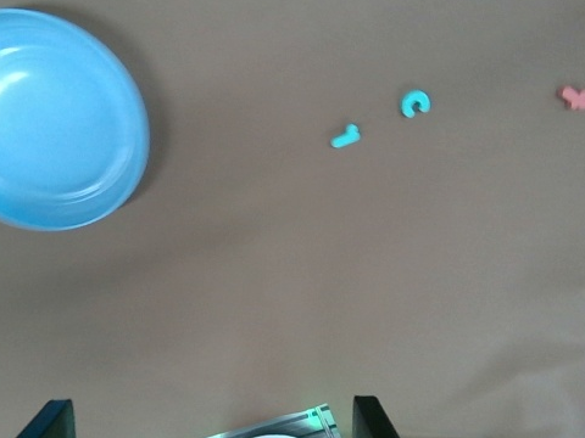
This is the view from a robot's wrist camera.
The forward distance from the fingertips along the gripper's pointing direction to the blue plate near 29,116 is 10.9 in.
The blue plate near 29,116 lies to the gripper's left.
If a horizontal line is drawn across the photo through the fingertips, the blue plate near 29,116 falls above it.
